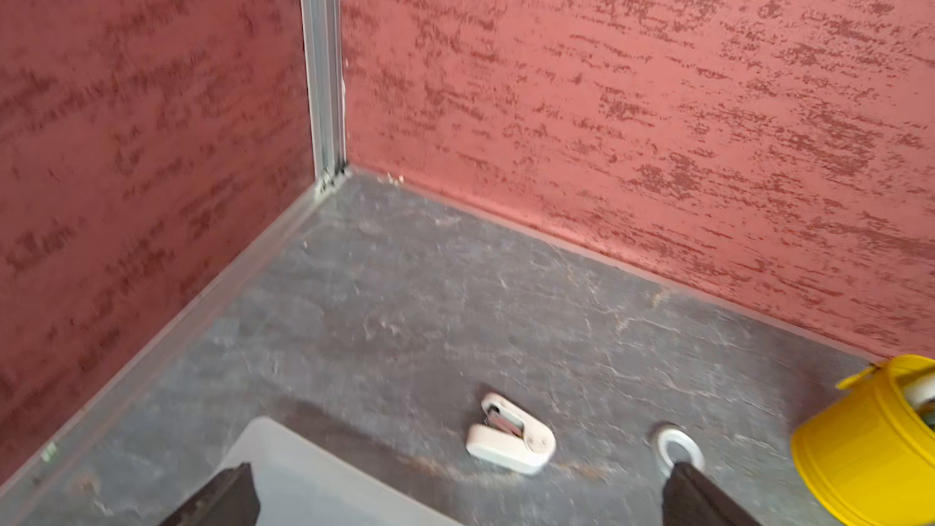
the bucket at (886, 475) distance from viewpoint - 32 centimeters
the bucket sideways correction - Right by 33 centimeters
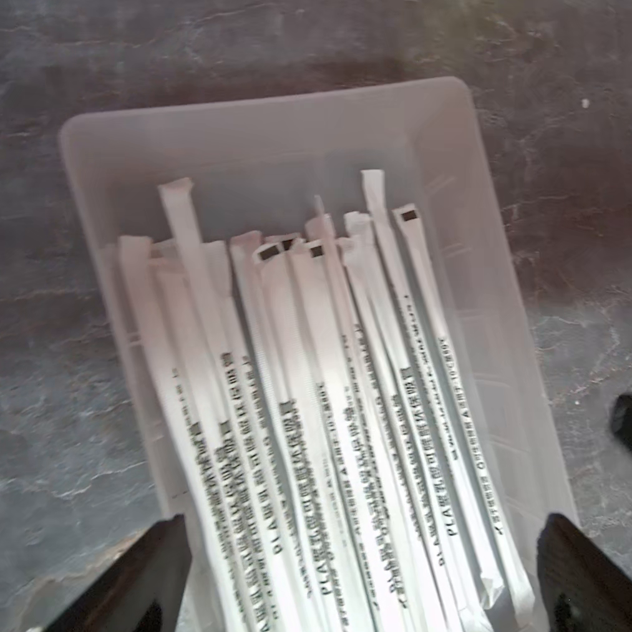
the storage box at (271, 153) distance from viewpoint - 22 centimeters
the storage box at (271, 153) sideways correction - Left by 5 centimeters
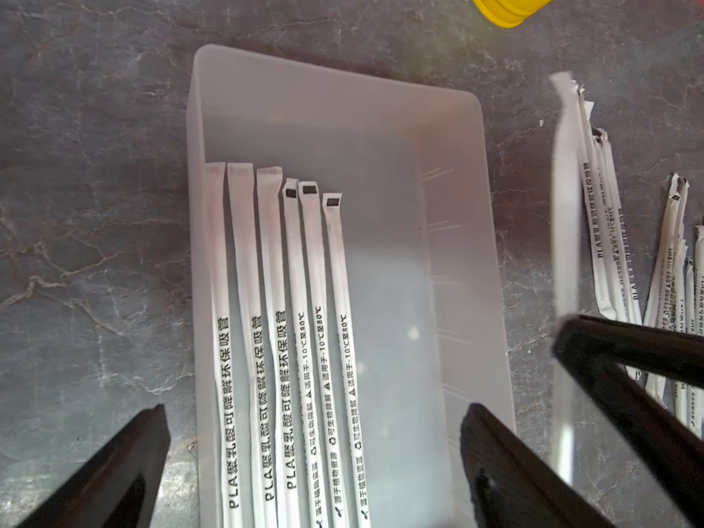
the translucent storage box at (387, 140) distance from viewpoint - 25 centimeters
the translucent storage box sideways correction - Right by 6 centimeters
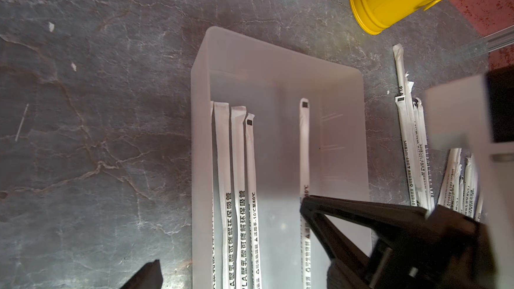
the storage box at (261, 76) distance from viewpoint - 22 centimeters
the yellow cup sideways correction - Right by 20 centimeters
